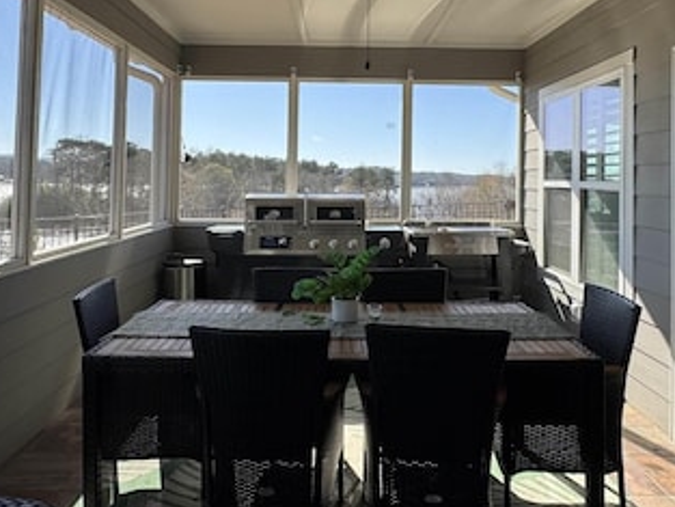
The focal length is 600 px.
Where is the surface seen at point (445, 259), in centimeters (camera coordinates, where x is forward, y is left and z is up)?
(496, -88, -1)

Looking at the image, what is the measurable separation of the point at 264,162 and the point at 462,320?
10.3ft

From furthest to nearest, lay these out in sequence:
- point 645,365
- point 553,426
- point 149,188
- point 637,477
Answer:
1. point 149,188
2. point 645,365
3. point 637,477
4. point 553,426

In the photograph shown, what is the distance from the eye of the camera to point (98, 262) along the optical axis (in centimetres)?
375

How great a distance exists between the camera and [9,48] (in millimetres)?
2672

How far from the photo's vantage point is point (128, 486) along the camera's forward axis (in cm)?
282

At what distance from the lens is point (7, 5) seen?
2.63 meters

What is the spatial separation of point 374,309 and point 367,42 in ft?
10.1

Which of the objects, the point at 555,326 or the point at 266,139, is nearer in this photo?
the point at 555,326

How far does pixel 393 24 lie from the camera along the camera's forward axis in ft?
15.3

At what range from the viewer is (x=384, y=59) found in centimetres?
528

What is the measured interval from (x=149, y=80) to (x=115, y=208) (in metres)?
1.29

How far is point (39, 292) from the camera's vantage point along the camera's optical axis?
120 inches

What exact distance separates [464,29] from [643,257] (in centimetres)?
239

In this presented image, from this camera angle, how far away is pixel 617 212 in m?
3.78

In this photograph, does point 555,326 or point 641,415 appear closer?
point 555,326

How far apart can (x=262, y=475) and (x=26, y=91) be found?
2081 millimetres

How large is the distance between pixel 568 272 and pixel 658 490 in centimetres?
201

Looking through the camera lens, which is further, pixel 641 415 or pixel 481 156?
pixel 481 156

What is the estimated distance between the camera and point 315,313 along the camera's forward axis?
2.85 metres

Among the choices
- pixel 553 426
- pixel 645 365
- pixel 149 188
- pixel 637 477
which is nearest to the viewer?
pixel 553 426

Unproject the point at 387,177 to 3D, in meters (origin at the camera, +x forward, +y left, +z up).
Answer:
(5.44, -0.45, 0.73)

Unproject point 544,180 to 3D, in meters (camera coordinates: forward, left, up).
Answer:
(4.93, -1.71, 0.64)
